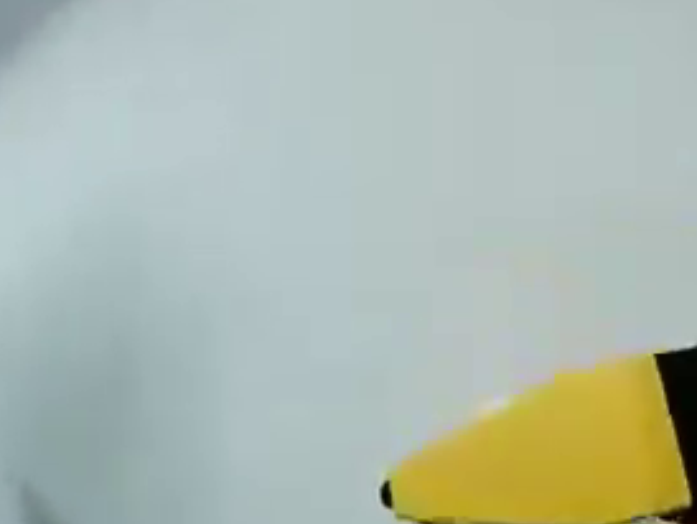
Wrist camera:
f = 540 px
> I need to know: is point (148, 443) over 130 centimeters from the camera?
no
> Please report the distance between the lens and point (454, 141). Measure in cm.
68.4 centimeters
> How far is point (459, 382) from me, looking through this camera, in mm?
588 millimeters
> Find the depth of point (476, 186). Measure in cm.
64.9 centimeters
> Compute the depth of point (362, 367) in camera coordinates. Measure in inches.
25.5 inches
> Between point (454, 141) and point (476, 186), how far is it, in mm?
78 millimeters
